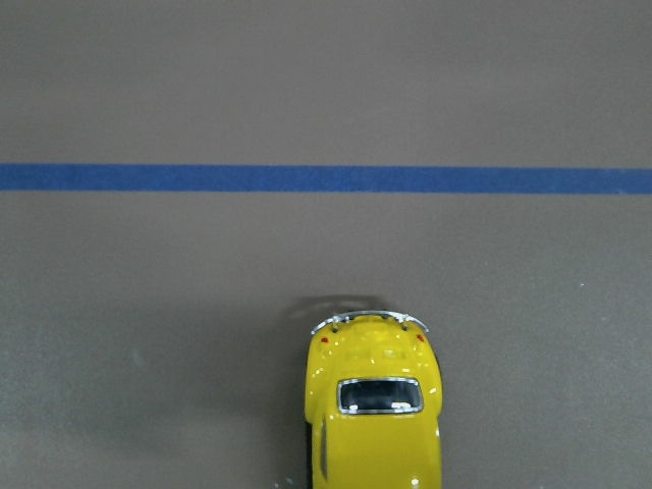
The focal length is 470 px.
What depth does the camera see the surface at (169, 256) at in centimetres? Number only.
18
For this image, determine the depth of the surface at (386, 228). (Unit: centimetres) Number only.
18
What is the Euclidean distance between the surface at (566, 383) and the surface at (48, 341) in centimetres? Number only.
19
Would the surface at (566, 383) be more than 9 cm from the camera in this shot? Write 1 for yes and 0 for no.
1
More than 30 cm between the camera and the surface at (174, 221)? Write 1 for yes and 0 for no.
0
